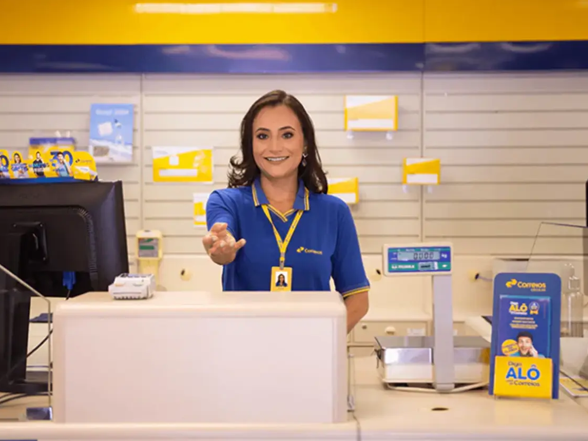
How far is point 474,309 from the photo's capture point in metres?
4.55

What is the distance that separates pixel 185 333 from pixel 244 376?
0.56ft

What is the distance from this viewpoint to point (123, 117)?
4515 mm

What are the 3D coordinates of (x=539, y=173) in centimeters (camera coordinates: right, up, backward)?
(176, 34, -457)

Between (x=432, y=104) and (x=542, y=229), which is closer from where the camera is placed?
(x=542, y=229)

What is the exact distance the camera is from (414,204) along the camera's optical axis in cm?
459

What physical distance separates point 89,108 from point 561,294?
3640 mm

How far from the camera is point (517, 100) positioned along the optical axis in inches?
180

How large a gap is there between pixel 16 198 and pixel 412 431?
4.53 feet

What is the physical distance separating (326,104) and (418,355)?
2.95 meters

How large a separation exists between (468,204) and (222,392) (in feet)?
11.3

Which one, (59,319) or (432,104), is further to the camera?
(432,104)

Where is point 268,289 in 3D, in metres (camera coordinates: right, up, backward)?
(-0.09, -0.25, -2.31)

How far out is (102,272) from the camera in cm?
200

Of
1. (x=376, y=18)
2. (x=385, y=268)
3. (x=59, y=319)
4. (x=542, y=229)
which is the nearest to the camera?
(x=59, y=319)

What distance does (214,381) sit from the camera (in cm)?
150

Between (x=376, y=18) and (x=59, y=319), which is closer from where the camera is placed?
(x=59, y=319)

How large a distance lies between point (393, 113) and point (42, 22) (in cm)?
256

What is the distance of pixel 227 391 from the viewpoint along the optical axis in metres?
1.50

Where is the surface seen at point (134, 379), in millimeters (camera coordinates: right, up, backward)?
(-377, -375, -1495)

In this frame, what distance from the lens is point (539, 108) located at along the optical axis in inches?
180

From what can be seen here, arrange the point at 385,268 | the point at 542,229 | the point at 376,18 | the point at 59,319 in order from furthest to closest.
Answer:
the point at 376,18, the point at 542,229, the point at 385,268, the point at 59,319

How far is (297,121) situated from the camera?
2338 millimetres
